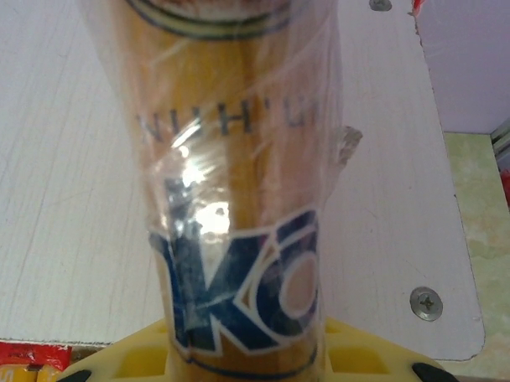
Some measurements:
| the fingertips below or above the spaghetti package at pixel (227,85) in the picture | below |
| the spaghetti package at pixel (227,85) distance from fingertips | 69mm |
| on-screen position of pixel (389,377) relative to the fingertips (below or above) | below |
